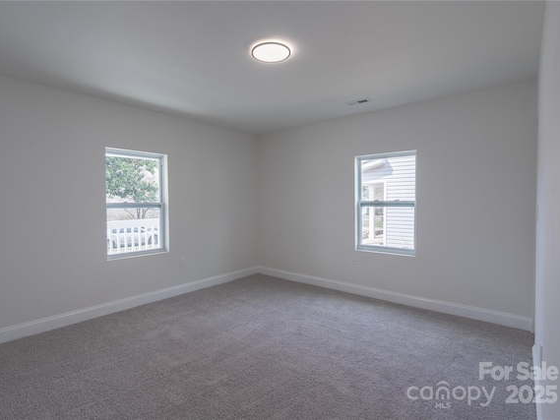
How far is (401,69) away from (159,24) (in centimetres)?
211

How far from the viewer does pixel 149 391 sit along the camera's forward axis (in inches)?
84.4

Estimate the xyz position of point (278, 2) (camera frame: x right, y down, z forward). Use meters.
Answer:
(-0.01, -1.27, 1.89)

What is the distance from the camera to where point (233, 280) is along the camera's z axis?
512cm

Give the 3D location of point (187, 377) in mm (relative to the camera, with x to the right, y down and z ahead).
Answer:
(-713, 1285, 2330)

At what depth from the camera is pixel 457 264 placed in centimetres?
365

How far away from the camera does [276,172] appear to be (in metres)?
5.38

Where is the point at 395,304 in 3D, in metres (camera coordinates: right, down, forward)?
(1.47, 1.21, 4.01)

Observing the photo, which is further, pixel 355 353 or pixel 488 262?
pixel 488 262

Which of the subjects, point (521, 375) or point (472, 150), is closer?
point (521, 375)

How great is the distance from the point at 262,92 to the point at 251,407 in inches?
117

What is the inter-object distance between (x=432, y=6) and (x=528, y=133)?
202 cm

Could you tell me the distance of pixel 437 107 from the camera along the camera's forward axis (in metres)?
3.73

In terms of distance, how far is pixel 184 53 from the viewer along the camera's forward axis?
2487 millimetres

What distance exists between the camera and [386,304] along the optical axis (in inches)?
158

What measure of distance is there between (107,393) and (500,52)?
4015mm

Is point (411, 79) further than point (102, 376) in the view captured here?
Yes

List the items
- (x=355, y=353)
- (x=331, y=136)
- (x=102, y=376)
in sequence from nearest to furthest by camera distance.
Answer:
(x=102, y=376) → (x=355, y=353) → (x=331, y=136)

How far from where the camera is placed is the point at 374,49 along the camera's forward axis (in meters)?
2.52

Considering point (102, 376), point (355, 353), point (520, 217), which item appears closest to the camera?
point (102, 376)

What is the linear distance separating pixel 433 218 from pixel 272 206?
260cm

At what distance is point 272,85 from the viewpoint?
320 centimetres

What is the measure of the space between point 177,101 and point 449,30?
9.25 feet
